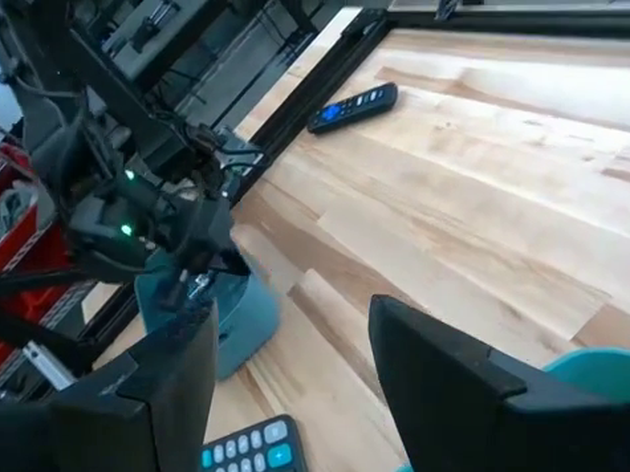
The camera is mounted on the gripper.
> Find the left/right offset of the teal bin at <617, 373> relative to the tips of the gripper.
right by 18.6 centimeters
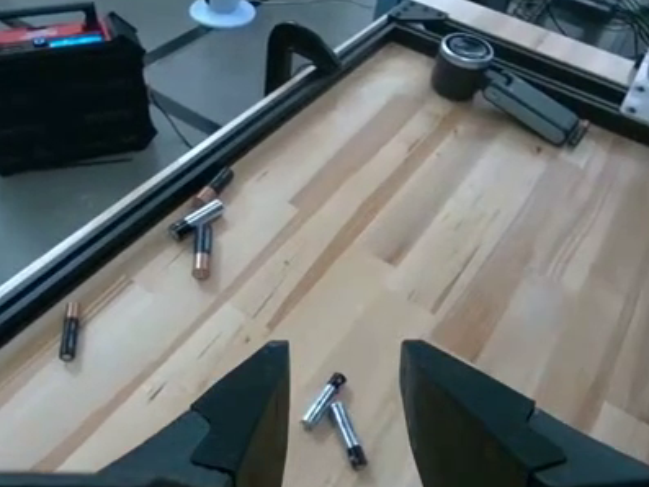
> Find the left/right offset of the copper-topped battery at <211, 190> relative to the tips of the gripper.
left by 9.2 centimeters
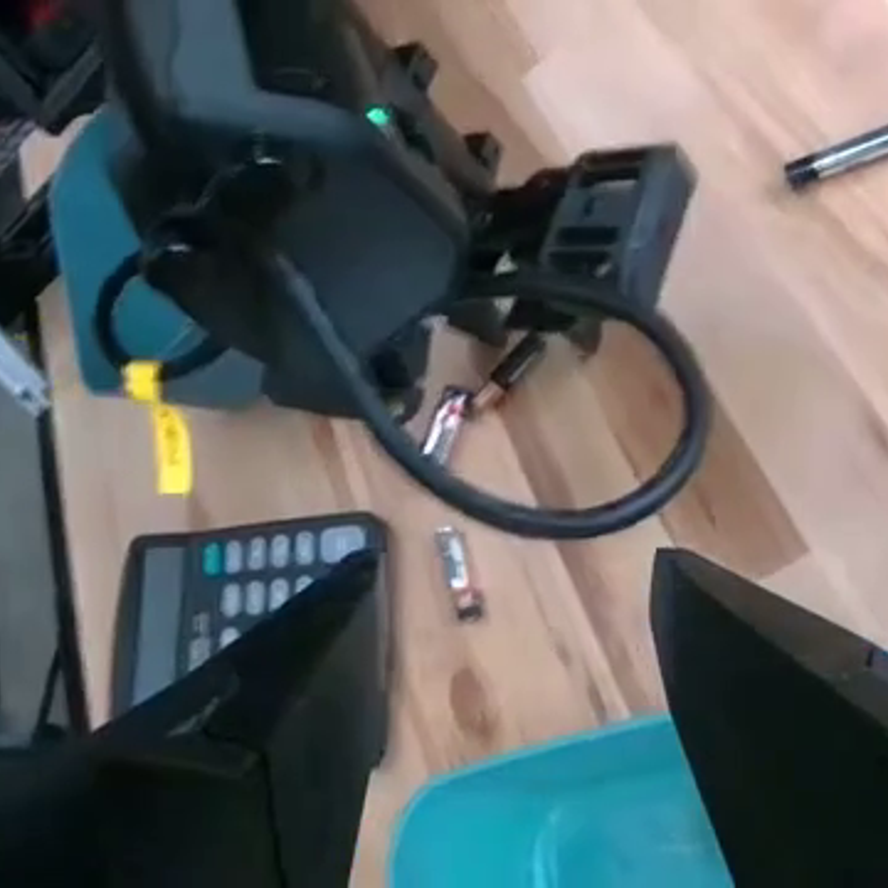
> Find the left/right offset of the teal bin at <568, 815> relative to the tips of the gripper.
right by 3.3 centimeters
